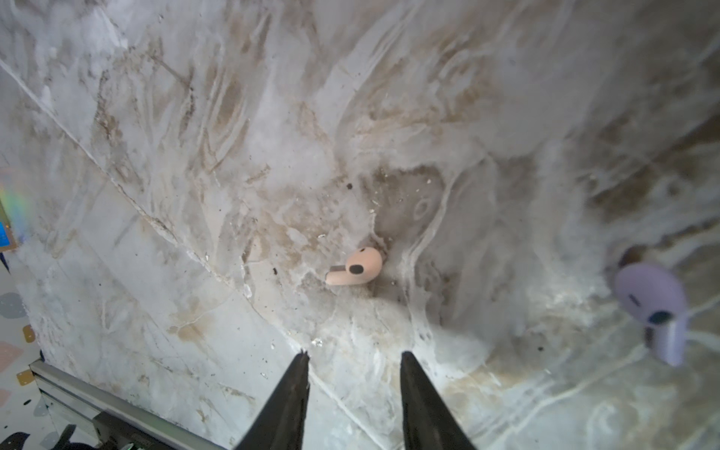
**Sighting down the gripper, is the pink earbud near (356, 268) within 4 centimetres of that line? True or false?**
True.

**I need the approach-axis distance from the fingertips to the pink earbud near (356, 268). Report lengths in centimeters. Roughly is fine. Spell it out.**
Three centimetres.

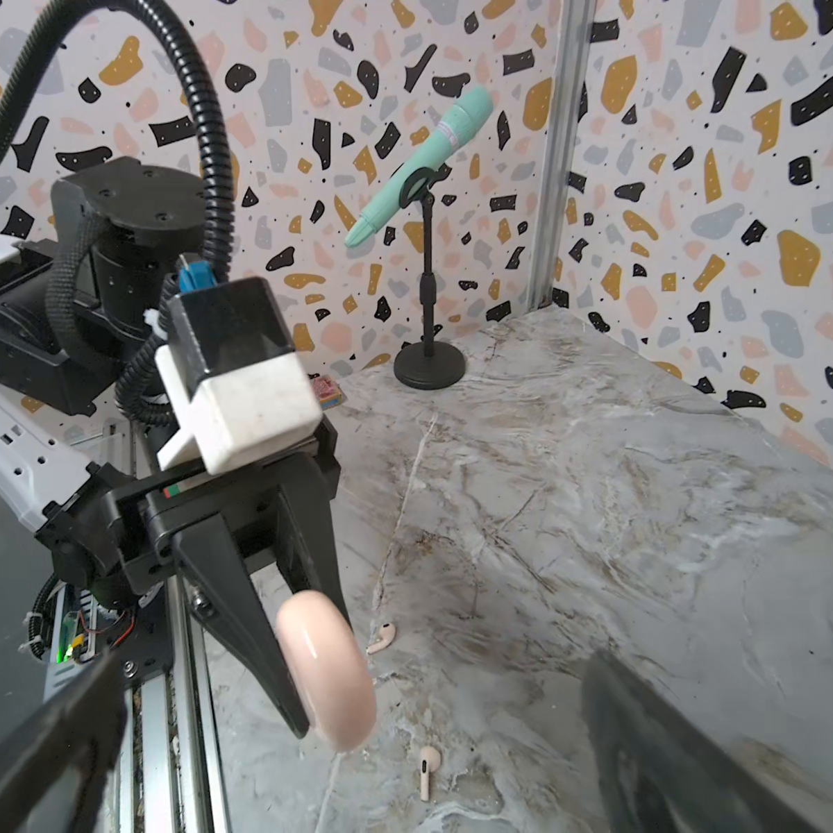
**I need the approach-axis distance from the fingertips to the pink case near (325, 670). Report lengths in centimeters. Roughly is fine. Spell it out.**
Four centimetres.

